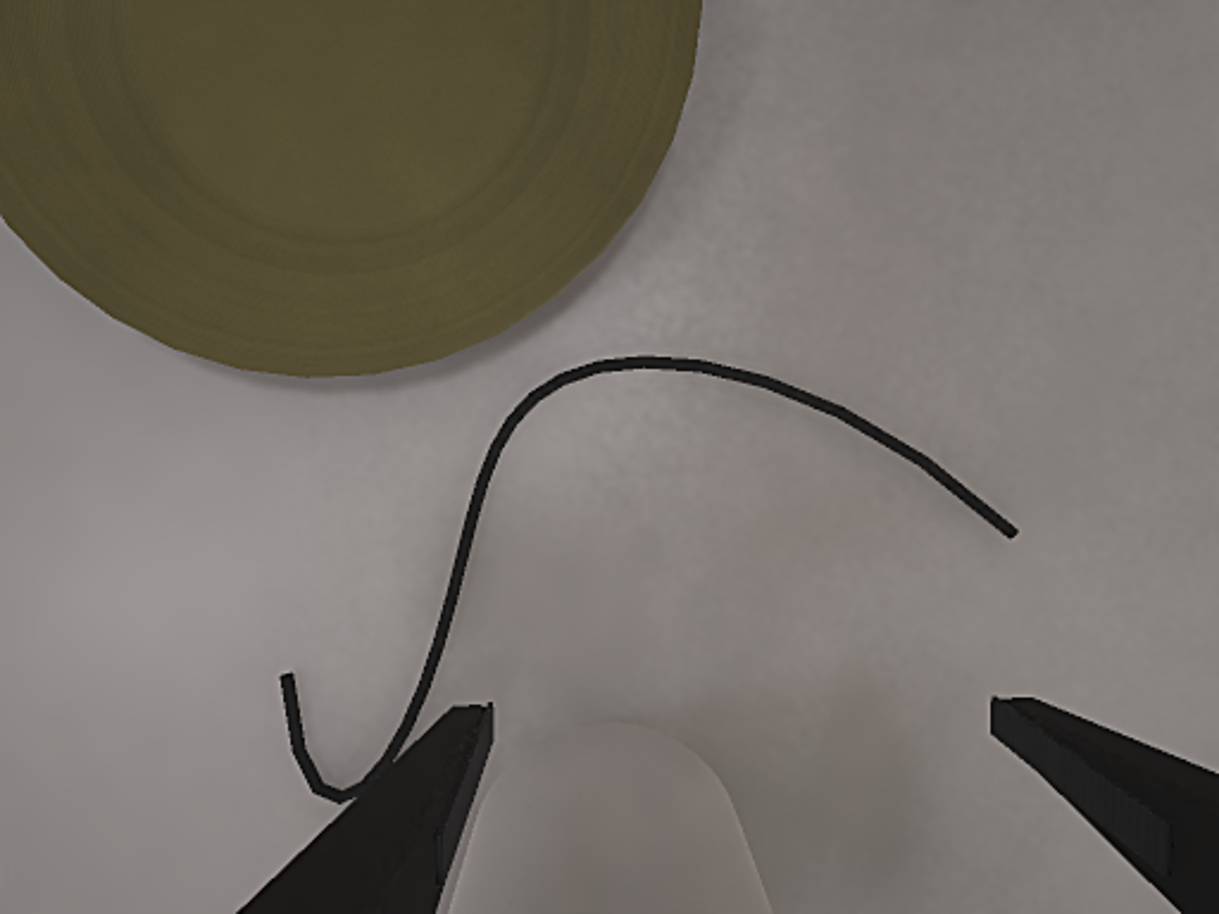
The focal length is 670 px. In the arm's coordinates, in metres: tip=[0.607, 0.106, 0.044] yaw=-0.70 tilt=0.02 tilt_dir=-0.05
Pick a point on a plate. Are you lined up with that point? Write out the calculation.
Plate: at (332, 163)
Spot straight below the gripper: (688, 611)
Gap right in the picture ≈ -0.095 m
Gap up in the picture ≈ 0.124 m
Picture right, in the arm's axes = (cos(yaw), sin(yaw)) = (cos(-0.70), sin(-0.70)) = (0.765, -0.644)
Picture up, in the arm's axes = (-sin(yaw), cos(yaw)) = (0.644, 0.765)
Move = gap right × picture right + gap up × picture up = -0.095 × (0.765, -0.644) + 0.124 × (0.644, 0.765) = (0.007, 0.156) m
Goal = tip + move = (0.607, 0.106) + (0.007, 0.156) = (0.614, 0.262) m
Length of the move = √(0.007² + 0.156²) = 0.156 m
Lined up (within 0.02 m)? 0.156 ≥ 0.02, so no
